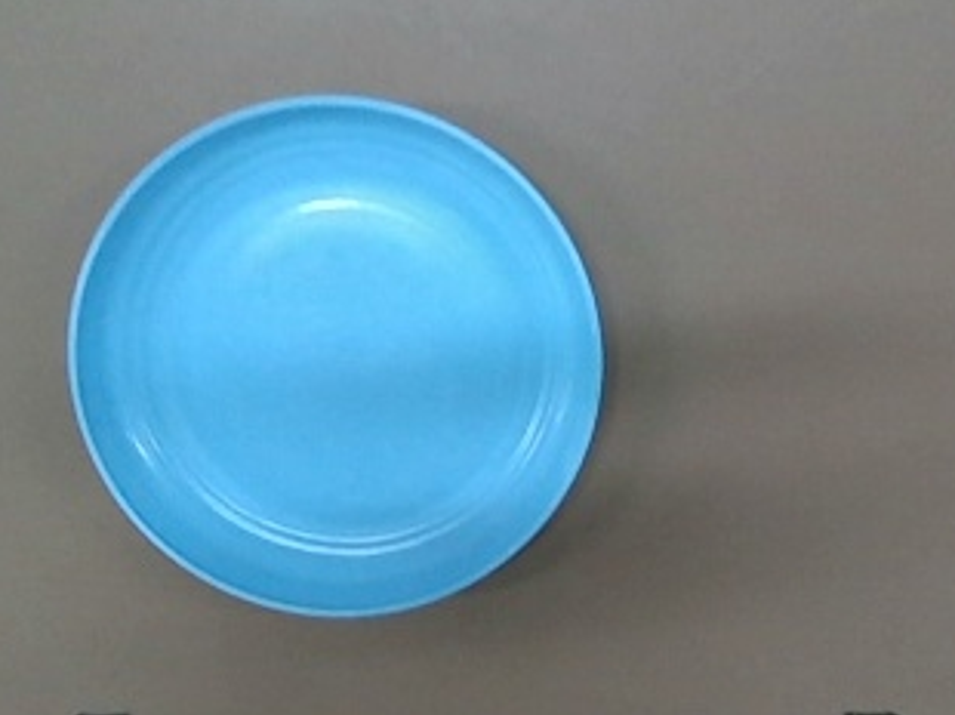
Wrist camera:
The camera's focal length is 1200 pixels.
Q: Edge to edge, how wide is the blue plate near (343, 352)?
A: My estimate is 7.8 inches.
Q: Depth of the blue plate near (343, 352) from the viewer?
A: It's about 18.2 inches away.
